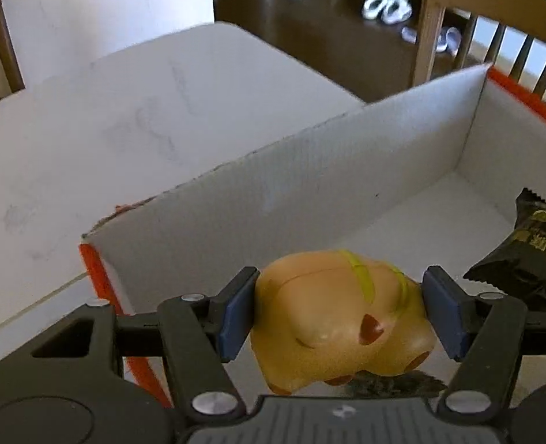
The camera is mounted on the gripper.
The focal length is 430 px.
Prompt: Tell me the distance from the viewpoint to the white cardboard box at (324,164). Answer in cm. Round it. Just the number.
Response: 24

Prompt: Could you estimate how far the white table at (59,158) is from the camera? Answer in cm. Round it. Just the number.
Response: 37

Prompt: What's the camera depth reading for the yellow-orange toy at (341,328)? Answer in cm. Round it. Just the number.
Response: 12

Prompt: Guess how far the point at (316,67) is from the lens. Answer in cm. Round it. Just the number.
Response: 179

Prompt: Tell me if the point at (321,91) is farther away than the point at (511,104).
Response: yes

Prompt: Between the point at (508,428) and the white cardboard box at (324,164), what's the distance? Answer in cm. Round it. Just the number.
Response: 20

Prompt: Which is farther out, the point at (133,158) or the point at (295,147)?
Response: point at (133,158)

